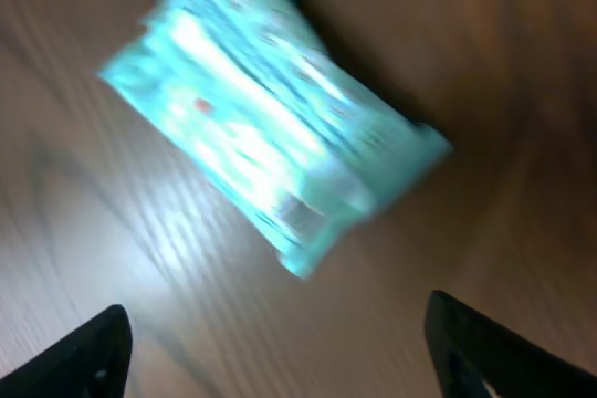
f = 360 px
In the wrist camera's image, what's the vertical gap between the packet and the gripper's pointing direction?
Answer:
0.032 metres up
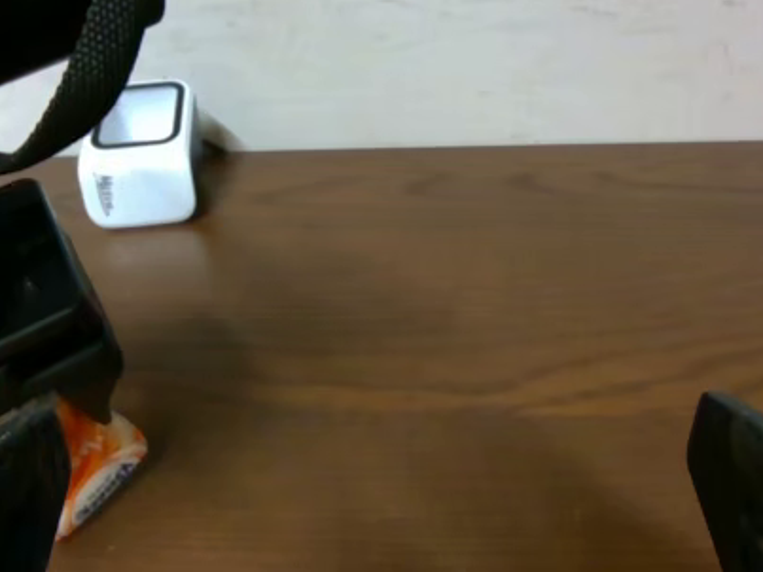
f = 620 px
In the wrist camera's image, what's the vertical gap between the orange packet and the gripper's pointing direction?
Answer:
0.118 metres down
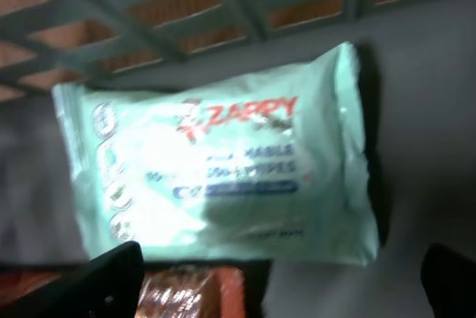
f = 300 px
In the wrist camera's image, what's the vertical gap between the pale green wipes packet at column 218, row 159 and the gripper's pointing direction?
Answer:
0.022 metres up
